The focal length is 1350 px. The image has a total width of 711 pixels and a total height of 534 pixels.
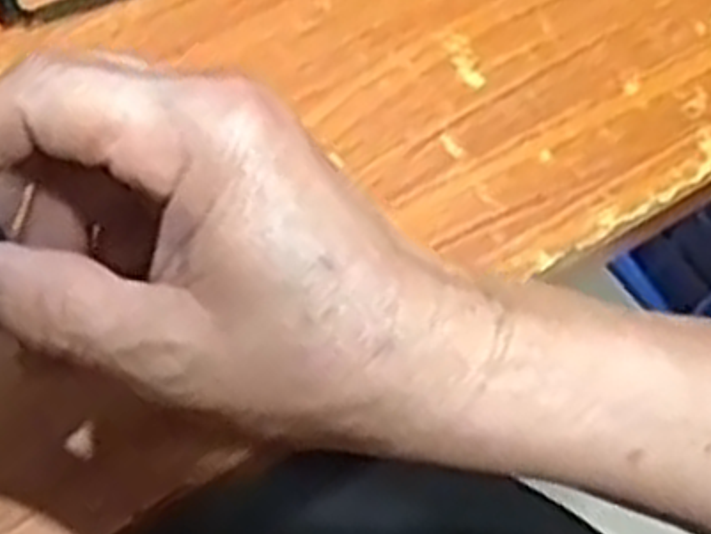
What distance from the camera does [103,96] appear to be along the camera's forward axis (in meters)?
0.28

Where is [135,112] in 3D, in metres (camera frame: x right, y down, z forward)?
(-0.046, -0.032, 0.280)

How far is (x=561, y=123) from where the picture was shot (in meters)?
0.44

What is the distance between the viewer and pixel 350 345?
0.938 ft

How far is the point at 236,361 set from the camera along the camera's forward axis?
0.28 m

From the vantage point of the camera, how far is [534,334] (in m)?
0.31

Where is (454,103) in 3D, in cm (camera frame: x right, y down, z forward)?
(3.0, -5.1, 43.3)

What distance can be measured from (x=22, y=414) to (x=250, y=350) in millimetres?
117

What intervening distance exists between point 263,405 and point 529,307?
0.219ft

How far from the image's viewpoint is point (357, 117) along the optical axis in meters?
0.42

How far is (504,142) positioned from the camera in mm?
430

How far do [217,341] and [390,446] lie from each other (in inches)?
1.85

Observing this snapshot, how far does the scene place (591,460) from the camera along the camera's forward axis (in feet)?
1.01

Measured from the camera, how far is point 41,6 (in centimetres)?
42.4

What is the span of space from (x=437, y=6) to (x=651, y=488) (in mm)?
194

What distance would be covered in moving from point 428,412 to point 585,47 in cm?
19.1

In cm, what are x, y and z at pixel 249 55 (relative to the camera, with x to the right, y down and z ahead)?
(-3.4, -6.7, 43.1)
